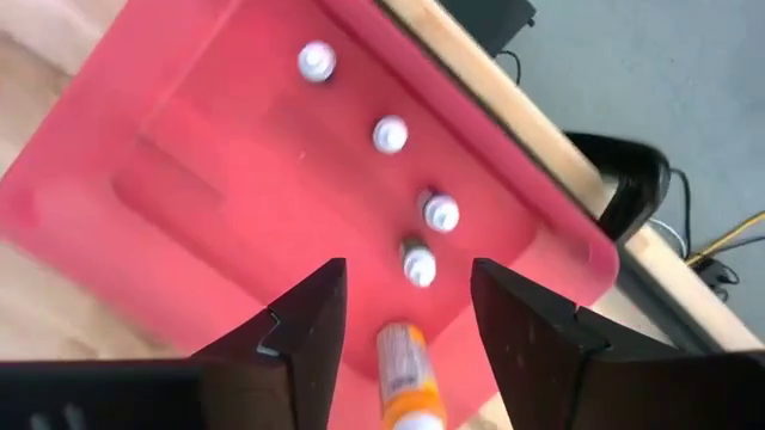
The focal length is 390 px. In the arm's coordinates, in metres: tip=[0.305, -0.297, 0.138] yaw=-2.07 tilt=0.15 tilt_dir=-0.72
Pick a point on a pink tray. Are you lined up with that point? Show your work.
Pink tray: at (191, 227)
Where the gripper would land: (390, 194)
Offset right in the image: about -0.126 m
Offset up in the image: about -0.021 m
Image right, in the arm's axes = (cos(yaw), sin(yaw)) = (cos(-2.07), sin(-2.07)) = (-0.479, -0.878)
Image up, in the arm's axes = (-sin(yaw), cos(yaw)) = (0.878, -0.479)
Move = offset right * image right + offset up * image up = -0.126 * (-0.479, -0.878) + (-0.021) * (0.878, -0.479) = (0.042, 0.121) m
Target = tip + move = (0.305, -0.297) + (0.042, 0.121) = (0.347, -0.176) m
Length of the move = sqrt(0.042^2 + 0.121^2) = 0.128 m
Lined up (within 0.02 m)? 0.128 >= 0.02, so no
